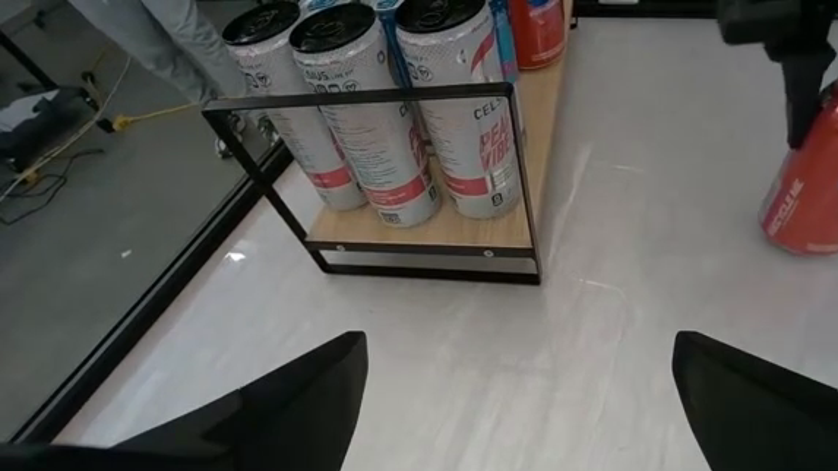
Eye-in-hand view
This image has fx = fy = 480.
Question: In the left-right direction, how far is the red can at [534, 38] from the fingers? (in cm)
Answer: 4.8 centimeters to the right

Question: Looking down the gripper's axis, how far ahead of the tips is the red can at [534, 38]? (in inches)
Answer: approximately 15.7 inches

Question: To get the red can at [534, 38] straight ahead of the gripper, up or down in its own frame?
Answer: up

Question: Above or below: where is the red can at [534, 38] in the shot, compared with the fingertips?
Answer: above

